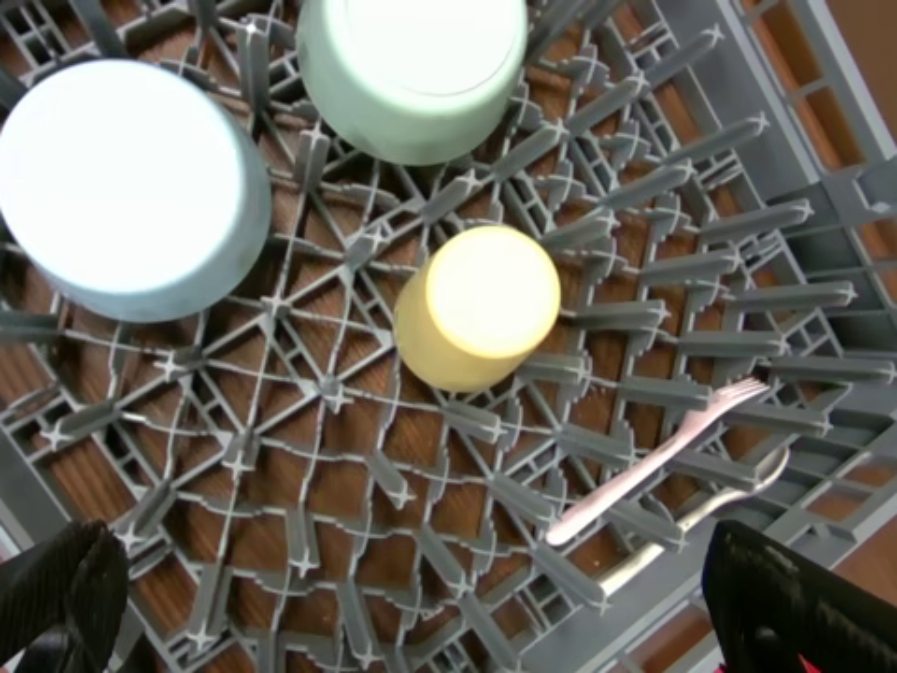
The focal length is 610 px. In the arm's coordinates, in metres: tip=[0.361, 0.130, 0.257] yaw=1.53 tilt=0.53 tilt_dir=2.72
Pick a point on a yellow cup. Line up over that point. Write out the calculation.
Yellow cup: pixel (475, 307)
Going straight down, the gripper lands at: (316, 409)
Gap right in the picture ≈ 0.058 m
Gap up in the picture ≈ 0.051 m
Picture right, in the arm's axes = (cos(yaw), sin(yaw)) = (cos(1.53), sin(1.53)) = (0.041, 0.999)
Picture up, in the arm's axes = (-sin(yaw), cos(yaw)) = (-0.999, 0.041)
Move = gap right × picture right + gap up × picture up = 0.058 × (0.041, 0.999) + 0.051 × (-0.999, 0.041) = (-0.049, 0.060) m
Target = tip + move = (0.361, 0.130) + (-0.049, 0.060) = (0.312, 0.190) m
Length of the move = √((-0.049)² + 0.060²) = 0.077 m
Lined up before moving (within 0.02 m)? 0.077 ≥ 0.02, so no
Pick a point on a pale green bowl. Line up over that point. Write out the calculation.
Pale green bowl: pixel (413, 68)
Going straight down, the gripper lands at: (316, 409)
Gap right in the picture ≈ 0.035 m
Gap up in the picture ≈ 0.162 m
Picture right, in the arm's axes = (cos(yaw), sin(yaw)) = (cos(1.53), sin(1.53)) = (0.041, 0.999)
Picture up, in the arm's axes = (-sin(yaw), cos(yaw)) = (-0.999, 0.041)
Move = gap right × picture right + gap up × picture up = 0.035 × (0.041, 0.999) + 0.162 × (-0.999, 0.041) = (-0.160, 0.042) m
Target = tip + move = (0.361, 0.130) + (-0.160, 0.042) = (0.201, 0.172) m
Length of the move = √((-0.160)² + 0.042²) = 0.165 m
Lined up before moving (within 0.02 m)? 0.165 ≥ 0.02, so no
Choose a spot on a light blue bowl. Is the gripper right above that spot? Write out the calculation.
Light blue bowl: pixel (131, 187)
Going straight down, the gripper lands at: (316, 409)
Gap right in the picture ≈ -0.082 m
Gap up in the picture ≈ 0.099 m
Picture right, in the arm's axes = (cos(yaw), sin(yaw)) = (cos(1.53), sin(1.53)) = (0.041, 0.999)
Picture up, in the arm's axes = (-sin(yaw), cos(yaw)) = (-0.999, 0.041)
Move = gap right × picture right + gap up × picture up = -0.082 × (0.041, 0.999) + 0.099 × (-0.999, 0.041) = (-0.102, -0.078) m
Target = tip + move = (0.361, 0.130) + (-0.102, -0.078) = (0.259, 0.052) m
Length of the move = √((-0.102)² + (-0.078)²) = 0.128 m
Lined up (within 0.02 m)? 0.128 ≥ 0.02, so no
